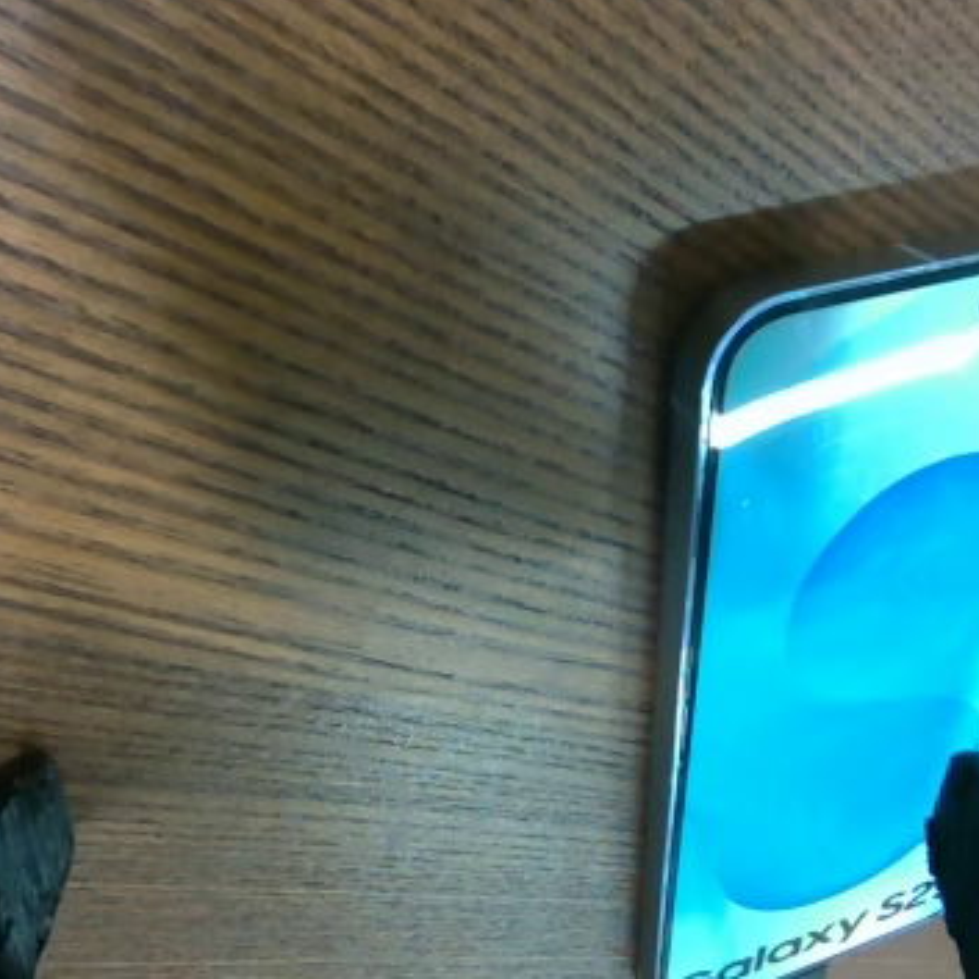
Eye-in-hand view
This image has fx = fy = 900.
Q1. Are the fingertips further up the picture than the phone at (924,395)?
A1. No

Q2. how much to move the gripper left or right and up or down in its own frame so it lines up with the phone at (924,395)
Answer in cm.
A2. Right: 4.9 cm, up: 3.6 cm

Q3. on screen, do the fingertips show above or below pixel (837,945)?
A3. Above

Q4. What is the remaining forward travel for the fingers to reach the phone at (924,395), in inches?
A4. ~1.0 in

